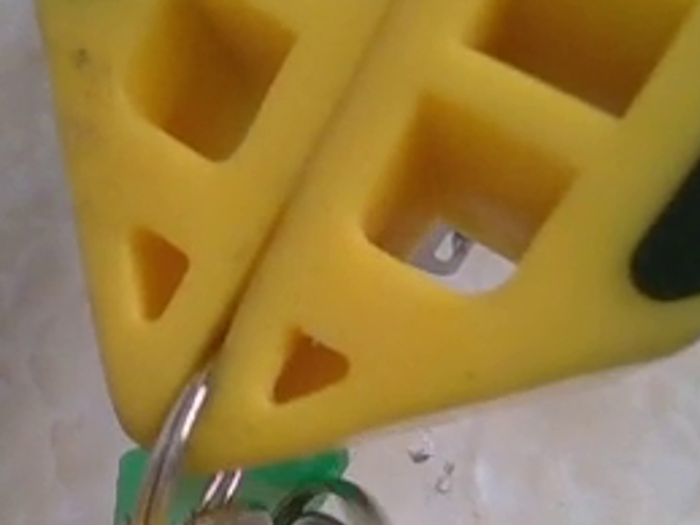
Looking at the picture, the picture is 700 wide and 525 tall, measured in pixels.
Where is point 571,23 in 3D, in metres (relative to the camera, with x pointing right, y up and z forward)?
(0.013, 0.015, 0.069)

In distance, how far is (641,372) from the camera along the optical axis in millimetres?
319

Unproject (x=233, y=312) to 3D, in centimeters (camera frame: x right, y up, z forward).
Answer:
(-0.8, -0.3, 7.4)

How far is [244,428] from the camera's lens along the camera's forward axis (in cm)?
7.4

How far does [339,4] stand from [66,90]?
0.02 m

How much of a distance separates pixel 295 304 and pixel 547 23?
0.077ft

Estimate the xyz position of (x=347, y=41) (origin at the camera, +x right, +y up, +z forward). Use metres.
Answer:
(0.000, 0.014, 0.068)

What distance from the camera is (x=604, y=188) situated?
6.4cm

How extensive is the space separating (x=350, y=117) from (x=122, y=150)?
16 mm

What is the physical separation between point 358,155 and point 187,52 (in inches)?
0.67

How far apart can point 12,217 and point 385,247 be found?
274mm

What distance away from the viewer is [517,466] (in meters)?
0.29

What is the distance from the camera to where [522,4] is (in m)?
0.07

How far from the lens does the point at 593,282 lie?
0.07 metres

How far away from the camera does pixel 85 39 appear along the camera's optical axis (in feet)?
0.24

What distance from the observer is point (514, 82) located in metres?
0.07

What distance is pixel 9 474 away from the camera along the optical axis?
27.3 cm
